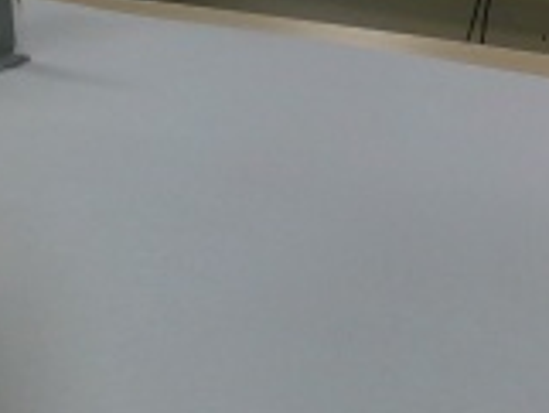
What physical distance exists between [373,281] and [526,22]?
4.556 feet

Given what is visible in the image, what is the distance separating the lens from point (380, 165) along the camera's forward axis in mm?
339

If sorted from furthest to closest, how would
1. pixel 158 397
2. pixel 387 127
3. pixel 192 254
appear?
pixel 387 127, pixel 192 254, pixel 158 397

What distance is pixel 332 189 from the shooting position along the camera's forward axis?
0.321 meters

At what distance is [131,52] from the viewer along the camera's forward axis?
496mm

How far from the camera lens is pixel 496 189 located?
1.036 ft

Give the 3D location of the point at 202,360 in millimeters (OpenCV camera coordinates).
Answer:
(-22, 48, 227)

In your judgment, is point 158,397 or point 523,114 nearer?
point 158,397

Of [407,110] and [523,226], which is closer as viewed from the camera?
[523,226]

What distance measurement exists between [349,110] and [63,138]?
14.9 cm

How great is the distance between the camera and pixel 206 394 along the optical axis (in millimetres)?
214

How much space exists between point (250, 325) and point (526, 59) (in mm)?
352

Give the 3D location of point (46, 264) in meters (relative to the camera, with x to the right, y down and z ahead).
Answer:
(-0.086, 0.022, 0.277)

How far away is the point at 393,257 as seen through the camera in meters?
0.274

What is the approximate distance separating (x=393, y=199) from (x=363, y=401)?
11.9 cm

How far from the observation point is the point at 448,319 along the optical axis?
0.241 metres

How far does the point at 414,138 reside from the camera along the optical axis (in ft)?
1.197

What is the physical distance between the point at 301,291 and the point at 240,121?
0.505ft

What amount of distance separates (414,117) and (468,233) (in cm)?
11.6

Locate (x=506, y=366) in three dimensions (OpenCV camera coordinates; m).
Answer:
(0.069, 0.048, 0.220)

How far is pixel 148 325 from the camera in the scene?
24.4cm

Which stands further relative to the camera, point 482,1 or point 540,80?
point 482,1

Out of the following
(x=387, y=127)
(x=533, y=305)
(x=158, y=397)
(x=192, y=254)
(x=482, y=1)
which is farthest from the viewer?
(x=482, y=1)
